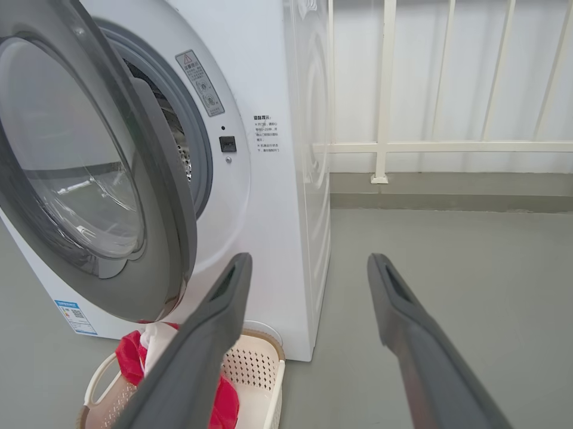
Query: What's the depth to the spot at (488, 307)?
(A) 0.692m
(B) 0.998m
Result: A
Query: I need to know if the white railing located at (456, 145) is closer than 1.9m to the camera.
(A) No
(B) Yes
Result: B
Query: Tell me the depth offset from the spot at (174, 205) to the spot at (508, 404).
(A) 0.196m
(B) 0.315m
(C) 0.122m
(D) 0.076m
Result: A
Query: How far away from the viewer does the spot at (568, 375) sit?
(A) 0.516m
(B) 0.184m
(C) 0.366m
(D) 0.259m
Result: A
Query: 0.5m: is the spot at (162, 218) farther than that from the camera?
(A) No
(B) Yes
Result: A
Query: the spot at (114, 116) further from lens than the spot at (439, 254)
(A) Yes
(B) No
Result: B
